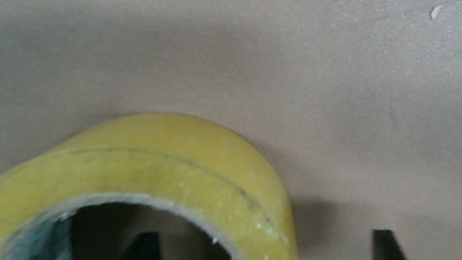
Input: whats the distance gripper tips -> the tape
Roughly is fine. Reply in plain English.
Output: Around 67 millimetres to the tape.
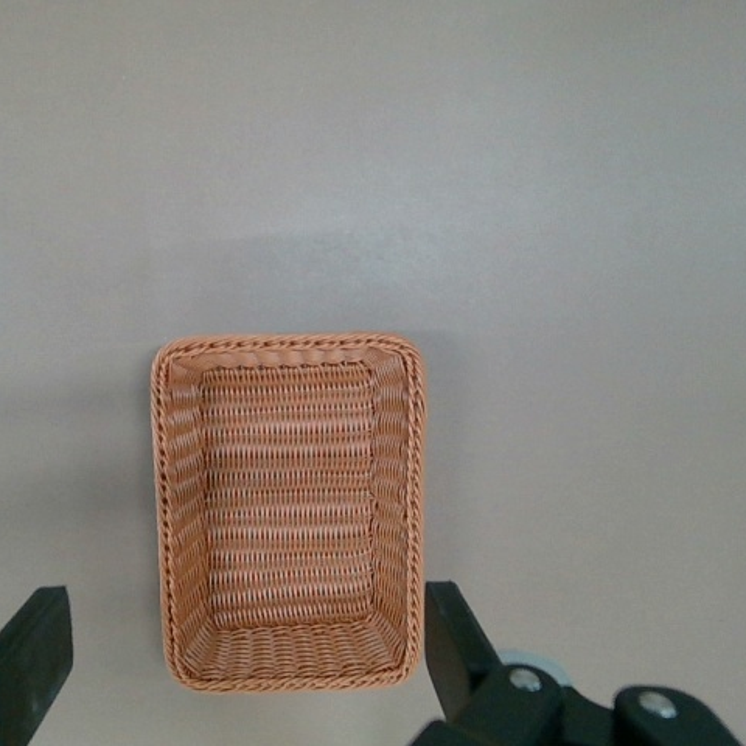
Input: whats the distance gripper tips -> the basket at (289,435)
Roughly is fine. Reply in plain English.
Output: Around 434 millimetres to the basket.
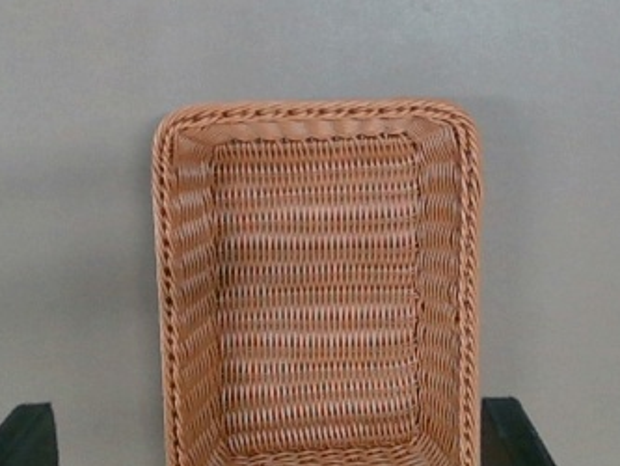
Input: whats the distance gripper tips -> the basket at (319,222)
Roughly is fine. Reply in plain English.
Output: Around 434 millimetres to the basket.
